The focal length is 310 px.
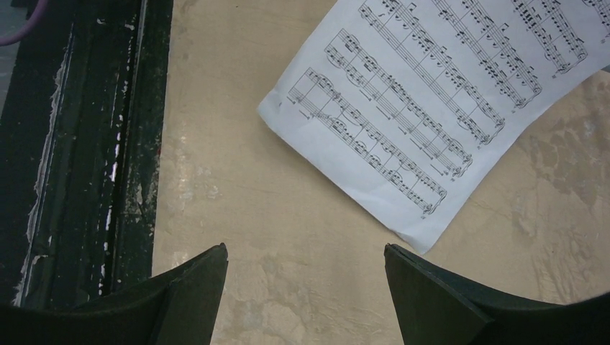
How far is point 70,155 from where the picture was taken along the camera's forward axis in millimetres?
296

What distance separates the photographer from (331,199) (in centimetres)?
30.4

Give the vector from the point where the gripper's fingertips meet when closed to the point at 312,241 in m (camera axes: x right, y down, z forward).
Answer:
(0.004, 0.025, 0.146)

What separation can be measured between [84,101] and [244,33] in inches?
7.17

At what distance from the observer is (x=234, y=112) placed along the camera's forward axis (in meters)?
0.324

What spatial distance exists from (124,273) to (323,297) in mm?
178

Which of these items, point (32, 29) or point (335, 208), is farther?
point (32, 29)

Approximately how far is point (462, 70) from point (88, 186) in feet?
1.185

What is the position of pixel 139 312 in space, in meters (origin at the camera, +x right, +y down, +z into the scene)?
(-0.039, 0.031, 0.070)

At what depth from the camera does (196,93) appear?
329mm

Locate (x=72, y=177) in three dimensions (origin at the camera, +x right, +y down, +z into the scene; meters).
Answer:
(-0.224, 0.002, 0.290)

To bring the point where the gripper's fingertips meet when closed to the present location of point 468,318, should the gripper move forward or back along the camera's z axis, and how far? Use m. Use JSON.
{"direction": "back", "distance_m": 0.075}

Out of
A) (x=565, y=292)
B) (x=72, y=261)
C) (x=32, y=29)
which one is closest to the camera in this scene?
(x=72, y=261)

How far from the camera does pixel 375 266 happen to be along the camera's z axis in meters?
0.289

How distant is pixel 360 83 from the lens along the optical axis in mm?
276

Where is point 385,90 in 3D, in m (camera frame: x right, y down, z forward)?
(0.067, -0.077, 0.280)

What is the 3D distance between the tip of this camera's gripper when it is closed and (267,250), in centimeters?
14.9

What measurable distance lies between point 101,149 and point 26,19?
17.6 cm

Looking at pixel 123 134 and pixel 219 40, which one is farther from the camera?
pixel 219 40

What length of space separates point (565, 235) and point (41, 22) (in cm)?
58.8

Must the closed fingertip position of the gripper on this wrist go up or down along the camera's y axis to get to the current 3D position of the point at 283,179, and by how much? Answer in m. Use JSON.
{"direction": "up", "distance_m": 0.033}

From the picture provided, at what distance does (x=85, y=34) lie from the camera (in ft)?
1.097

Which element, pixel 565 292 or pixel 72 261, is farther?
pixel 565 292

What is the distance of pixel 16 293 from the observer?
0.258 m

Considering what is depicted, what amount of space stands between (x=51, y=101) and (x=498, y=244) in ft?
1.519

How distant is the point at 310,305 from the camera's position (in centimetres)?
27.6

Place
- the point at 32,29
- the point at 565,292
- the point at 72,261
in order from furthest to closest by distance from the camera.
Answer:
the point at 32,29 > the point at 565,292 > the point at 72,261
